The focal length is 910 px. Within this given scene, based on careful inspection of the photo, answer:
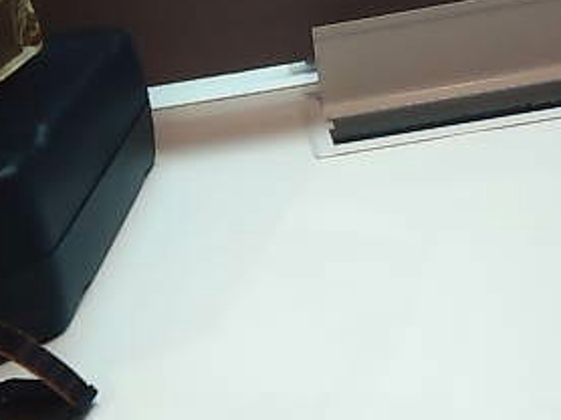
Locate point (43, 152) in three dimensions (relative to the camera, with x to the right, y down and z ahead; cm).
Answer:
(-11.4, -2.7, 44.1)

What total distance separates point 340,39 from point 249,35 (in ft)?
0.253

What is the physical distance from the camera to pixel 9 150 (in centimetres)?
43.2

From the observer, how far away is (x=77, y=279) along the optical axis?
46.5 centimetres

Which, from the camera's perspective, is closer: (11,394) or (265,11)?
(11,394)

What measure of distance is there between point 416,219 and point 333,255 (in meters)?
0.056

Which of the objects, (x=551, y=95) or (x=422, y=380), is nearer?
(x=422, y=380)

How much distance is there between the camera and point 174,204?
0.574m

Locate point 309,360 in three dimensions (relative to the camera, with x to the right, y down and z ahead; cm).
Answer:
(1.3, 6.6, 39.7)

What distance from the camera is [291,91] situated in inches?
29.09

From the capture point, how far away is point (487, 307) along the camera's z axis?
416 millimetres

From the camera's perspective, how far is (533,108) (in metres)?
0.627

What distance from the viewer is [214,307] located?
0.450 meters

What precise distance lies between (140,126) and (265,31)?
167 millimetres

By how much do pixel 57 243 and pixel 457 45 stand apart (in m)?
0.369

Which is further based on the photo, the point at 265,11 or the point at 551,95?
the point at 265,11

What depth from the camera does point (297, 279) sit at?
46.4 cm

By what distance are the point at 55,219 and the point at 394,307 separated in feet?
0.550

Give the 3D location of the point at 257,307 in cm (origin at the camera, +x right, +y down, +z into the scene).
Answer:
(-1.1, 4.8, 44.5)

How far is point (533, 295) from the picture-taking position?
0.419 m

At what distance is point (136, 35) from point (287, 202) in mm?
244

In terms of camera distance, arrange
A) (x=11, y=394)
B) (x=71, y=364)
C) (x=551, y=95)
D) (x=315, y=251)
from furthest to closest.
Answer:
1. (x=551, y=95)
2. (x=315, y=251)
3. (x=71, y=364)
4. (x=11, y=394)

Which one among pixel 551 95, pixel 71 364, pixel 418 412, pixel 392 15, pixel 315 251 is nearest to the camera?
pixel 418 412
